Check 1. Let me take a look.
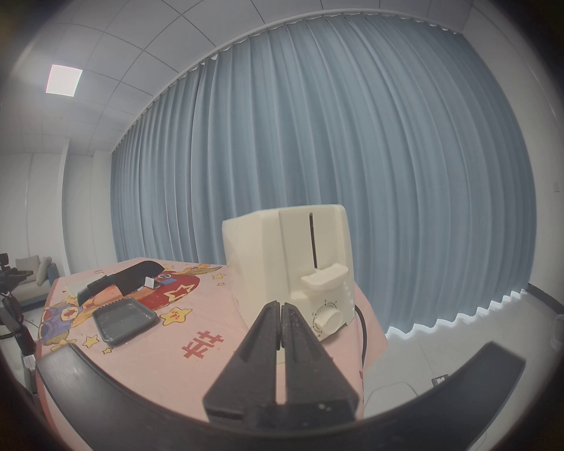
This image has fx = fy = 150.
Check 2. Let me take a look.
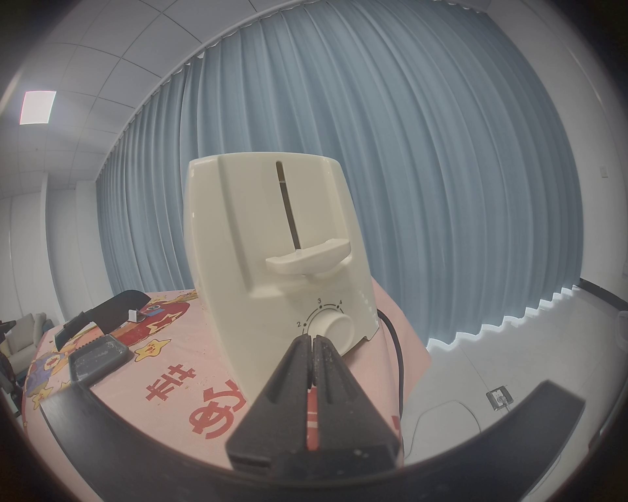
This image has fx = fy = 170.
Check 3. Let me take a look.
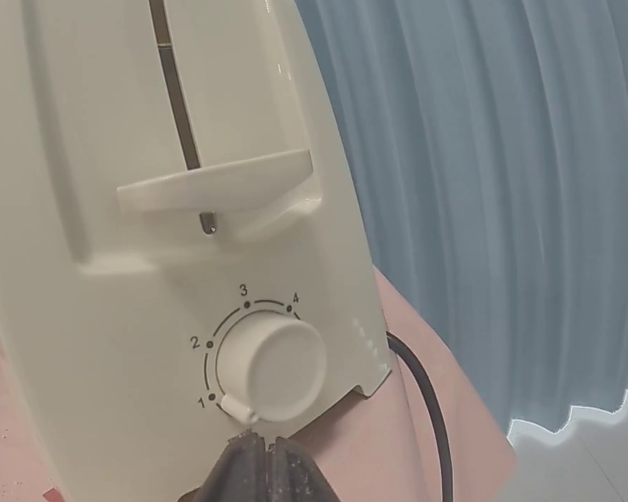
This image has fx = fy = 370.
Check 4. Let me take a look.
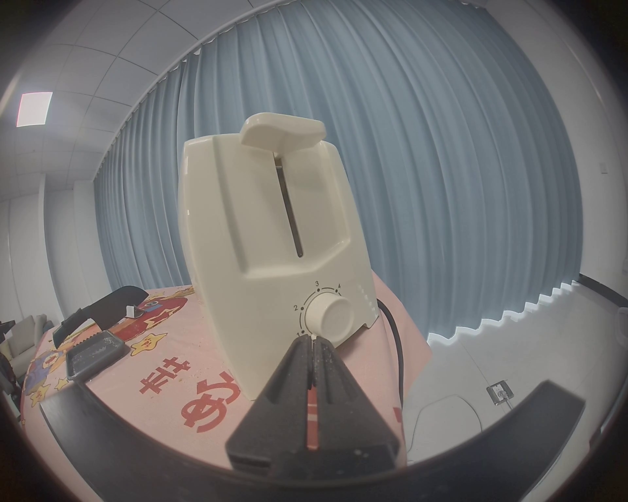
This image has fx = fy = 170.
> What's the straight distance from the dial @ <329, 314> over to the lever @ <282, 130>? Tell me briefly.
Estimated: 105 mm.
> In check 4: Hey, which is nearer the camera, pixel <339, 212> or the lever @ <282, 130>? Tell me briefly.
The lever @ <282, 130> is closest.
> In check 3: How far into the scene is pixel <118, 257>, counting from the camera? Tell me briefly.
The depth is 78 mm.
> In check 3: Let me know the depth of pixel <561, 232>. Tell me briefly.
About 835 mm from the camera.
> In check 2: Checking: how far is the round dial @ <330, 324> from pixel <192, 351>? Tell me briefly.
It's about 184 mm.
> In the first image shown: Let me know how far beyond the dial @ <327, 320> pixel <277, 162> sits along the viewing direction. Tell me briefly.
813 mm behind.
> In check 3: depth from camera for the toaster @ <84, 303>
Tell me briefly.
It's about 73 mm away.
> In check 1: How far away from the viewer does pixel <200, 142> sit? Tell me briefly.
Its depth is about 1134 mm.
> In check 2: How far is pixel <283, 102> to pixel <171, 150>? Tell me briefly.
About 995 mm, straight-line.
